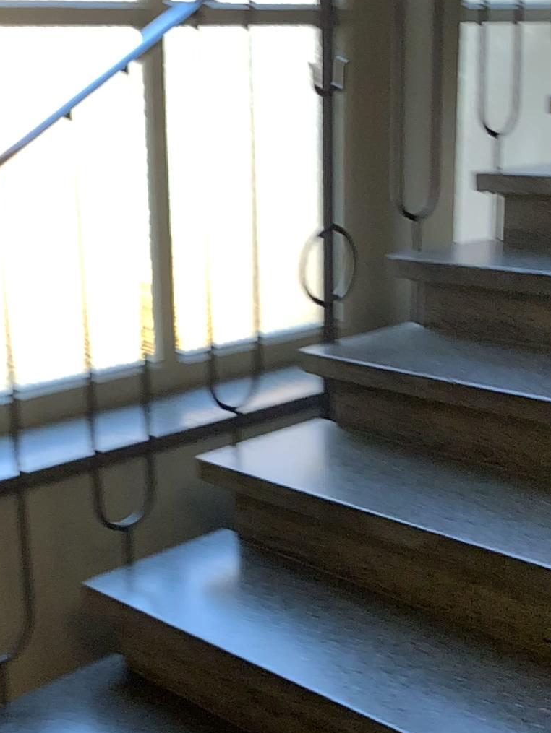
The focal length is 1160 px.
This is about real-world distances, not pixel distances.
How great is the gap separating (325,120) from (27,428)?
1.16m

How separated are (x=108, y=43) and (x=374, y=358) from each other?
92cm

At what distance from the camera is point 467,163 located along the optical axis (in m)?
2.95

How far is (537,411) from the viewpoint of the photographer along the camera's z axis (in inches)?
84.3

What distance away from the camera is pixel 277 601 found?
2105 mm

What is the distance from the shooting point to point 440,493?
2.13m

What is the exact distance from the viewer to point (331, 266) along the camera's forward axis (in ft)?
9.85

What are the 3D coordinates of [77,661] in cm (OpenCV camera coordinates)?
(-43, 64, 247)

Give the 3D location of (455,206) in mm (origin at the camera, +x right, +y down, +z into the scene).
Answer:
(441, -393, 2891)

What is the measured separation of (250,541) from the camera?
2.31 metres

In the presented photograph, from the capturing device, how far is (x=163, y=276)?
9.12 feet

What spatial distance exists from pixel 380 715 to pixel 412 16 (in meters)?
1.93

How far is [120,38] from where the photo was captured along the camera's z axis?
2.58 m

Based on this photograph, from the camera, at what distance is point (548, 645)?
6.13 ft

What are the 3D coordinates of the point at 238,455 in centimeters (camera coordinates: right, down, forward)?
(-7, 18, 227)
